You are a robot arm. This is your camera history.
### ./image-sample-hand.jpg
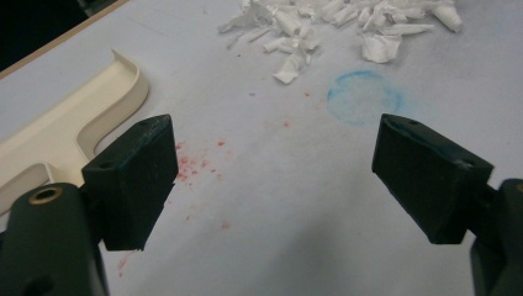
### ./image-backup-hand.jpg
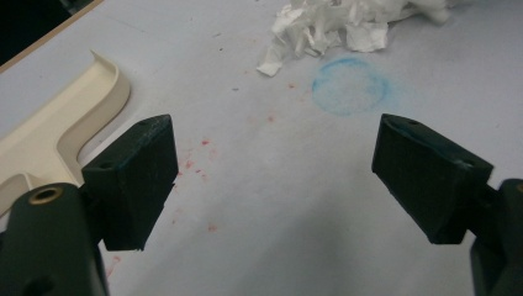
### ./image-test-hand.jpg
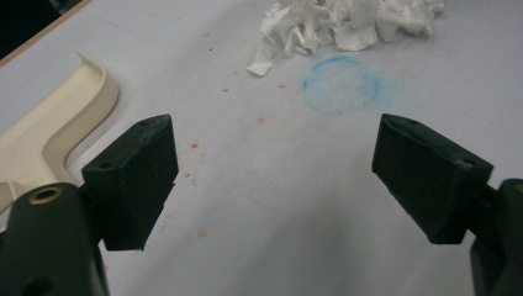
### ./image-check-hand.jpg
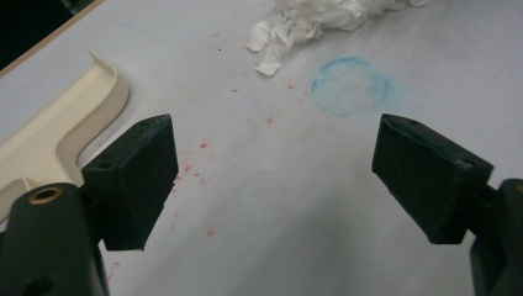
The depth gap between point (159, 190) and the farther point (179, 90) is 12.2cm.
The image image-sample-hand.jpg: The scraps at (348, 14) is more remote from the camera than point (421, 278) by 11.7cm.
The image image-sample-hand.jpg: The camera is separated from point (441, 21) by 19.5cm.
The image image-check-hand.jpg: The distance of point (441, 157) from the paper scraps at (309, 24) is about 16.9cm.
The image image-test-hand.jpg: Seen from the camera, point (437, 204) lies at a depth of 7.3cm.
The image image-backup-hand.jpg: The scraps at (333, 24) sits 20.6cm from the camera.
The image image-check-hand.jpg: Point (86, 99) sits 24.3cm from the camera.
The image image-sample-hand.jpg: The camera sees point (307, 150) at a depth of 16.2cm.
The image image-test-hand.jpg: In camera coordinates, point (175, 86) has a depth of 21.2cm.
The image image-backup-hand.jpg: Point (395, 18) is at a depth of 18.9cm.
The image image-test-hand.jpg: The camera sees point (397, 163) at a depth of 8.8cm.
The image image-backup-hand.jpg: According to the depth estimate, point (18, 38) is 132.2cm from the camera.
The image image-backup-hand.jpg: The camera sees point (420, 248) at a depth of 11.2cm.
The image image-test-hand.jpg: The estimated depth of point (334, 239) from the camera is 12.0cm.
